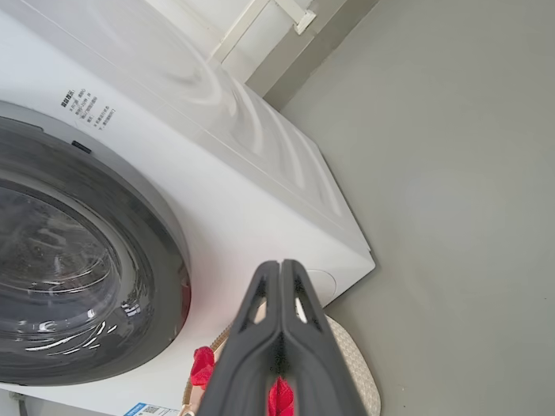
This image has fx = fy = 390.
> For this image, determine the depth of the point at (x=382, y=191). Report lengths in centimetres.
The camera is 69.4 centimetres from the point at (x=382, y=191).
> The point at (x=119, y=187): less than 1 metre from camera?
yes
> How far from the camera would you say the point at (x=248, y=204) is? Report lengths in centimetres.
About 49.1 centimetres.
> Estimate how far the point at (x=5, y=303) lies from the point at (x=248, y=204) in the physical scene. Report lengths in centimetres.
Straight line: 41.6 centimetres.
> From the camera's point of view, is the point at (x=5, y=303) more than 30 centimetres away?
yes
